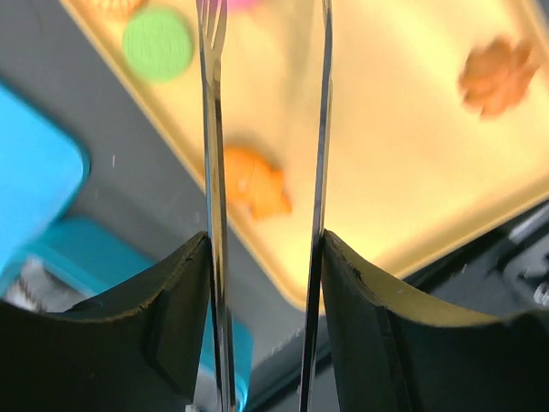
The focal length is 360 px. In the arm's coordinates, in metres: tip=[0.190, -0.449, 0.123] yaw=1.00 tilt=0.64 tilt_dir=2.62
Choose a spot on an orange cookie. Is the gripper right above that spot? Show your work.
Orange cookie: at (254, 185)
Where the gripper would land: (272, 192)
Error right in the picture ≈ -0.012 m
Error up in the picture ≈ 0.005 m
Picture right, in the arm's axes = (cos(yaw), sin(yaw)) = (cos(1.00), sin(1.00)) = (0.540, 0.841)
Picture up, in the arm's axes = (-sin(yaw), cos(yaw)) = (-0.841, 0.540)
Move = error right · picture right + error up · picture up = -0.012 · (0.540, 0.841) + 0.005 · (-0.841, 0.540) = (-0.011, -0.007) m
Goal = tip + move = (0.190, -0.449) + (-0.011, -0.007) = (0.179, -0.456) m
Distance to move = √((-0.011)² + (-0.007)²) = 0.013 m
Lined up (within 0.02 m)? 0.013 < 0.02, so yes
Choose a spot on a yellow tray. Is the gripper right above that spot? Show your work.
Yellow tray: at (426, 175)
Where the gripper would land: (272, 192)
Error right in the picture ≈ 0.103 m
Error up in the picture ≈ 0.009 m
Picture right, in the arm's axes = (cos(yaw), sin(yaw)) = (cos(1.00), sin(1.00)) = (0.540, 0.841)
Picture up, in the arm's axes = (-sin(yaw), cos(yaw)) = (-0.841, 0.540)
Move = error right · picture right + error up · picture up = 0.103 · (0.540, 0.841) + 0.009 · (-0.841, 0.540) = (0.048, 0.091) m
Goal = tip + move = (0.190, -0.449) + (0.048, 0.091) = (0.238, -0.358) m
Distance to move = √(0.048² + 0.091²) = 0.103 m
Lined up (within 0.02 m)? 0.103 ≥ 0.02, so no
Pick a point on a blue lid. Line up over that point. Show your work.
Blue lid: at (26, 168)
Where the gripper would land: (272, 192)
Error right in the picture ≈ -0.181 m
Error up in the picture ≈ 0.015 m
Picture right, in the arm's axes = (cos(yaw), sin(yaw)) = (cos(1.00), sin(1.00)) = (0.540, 0.841)
Picture up, in the arm's axes = (-sin(yaw), cos(yaw)) = (-0.841, 0.540)
Move = error right · picture right + error up · picture up = -0.181 · (0.540, 0.841) + 0.015 · (-0.841, 0.540) = (-0.110, -0.144) m
Goal = tip + move = (0.190, -0.449) + (-0.110, -0.144) = (0.080, -0.593) m
Distance to move = √((-0.110)² + (-0.144)²) = 0.181 m
Lined up before the move (within 0.02 m)? 0.181 ≥ 0.02, so no
